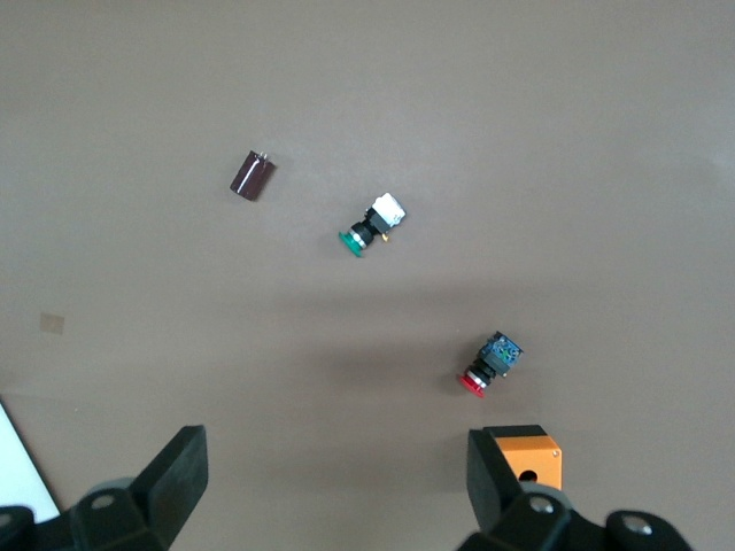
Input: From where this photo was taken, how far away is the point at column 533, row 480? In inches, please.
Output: 20.3 inches.
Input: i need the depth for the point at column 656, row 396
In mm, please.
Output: 563 millimetres.
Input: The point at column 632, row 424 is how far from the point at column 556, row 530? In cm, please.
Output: 57.4 centimetres.
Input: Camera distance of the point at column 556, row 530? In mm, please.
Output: 95 millimetres.
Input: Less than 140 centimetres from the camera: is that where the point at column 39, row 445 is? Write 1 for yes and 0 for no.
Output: 1
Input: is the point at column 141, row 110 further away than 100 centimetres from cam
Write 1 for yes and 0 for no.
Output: 0
